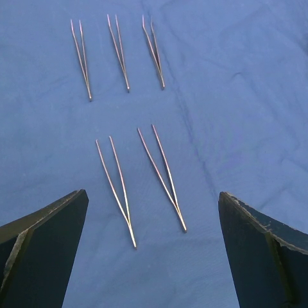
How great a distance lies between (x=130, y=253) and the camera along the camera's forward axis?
0.895ft

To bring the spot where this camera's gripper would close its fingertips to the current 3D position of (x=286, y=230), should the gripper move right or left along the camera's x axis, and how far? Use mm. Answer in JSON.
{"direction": "right", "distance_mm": 48}

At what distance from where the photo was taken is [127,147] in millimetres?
309

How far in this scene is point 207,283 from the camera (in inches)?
10.91

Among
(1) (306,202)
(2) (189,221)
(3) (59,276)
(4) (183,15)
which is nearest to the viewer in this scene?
(3) (59,276)

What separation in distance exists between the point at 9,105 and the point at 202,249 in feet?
0.924

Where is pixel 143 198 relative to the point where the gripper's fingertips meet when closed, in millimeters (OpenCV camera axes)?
(-11, 26, 145)

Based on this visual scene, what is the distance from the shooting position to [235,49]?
391mm

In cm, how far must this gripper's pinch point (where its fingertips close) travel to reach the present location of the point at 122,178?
15.1

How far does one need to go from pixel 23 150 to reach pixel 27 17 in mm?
185

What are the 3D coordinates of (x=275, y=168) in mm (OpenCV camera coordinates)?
(169, 21, 339)

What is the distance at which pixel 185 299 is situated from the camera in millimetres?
268

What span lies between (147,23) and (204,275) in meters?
0.354

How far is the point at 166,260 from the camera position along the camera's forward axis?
0.277m

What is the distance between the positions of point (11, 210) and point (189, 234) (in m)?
0.194

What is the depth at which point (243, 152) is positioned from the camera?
33.7 centimetres

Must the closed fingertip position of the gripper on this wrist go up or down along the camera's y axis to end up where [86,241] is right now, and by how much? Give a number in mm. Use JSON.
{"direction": "down", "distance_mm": 68}

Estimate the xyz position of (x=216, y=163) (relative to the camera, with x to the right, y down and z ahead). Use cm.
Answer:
(8.2, 1.3, 32.5)

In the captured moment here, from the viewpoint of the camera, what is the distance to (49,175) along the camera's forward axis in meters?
0.282

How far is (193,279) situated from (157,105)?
0.218 metres

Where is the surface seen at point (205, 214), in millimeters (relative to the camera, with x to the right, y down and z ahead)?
(62, 74, 301)

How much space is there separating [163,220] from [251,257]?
0.666ft

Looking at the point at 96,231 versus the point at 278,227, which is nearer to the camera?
the point at 278,227

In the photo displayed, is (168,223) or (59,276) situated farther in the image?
(168,223)

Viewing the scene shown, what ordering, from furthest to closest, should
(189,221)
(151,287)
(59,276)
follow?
(189,221) → (151,287) → (59,276)

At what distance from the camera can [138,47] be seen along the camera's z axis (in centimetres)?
35.7
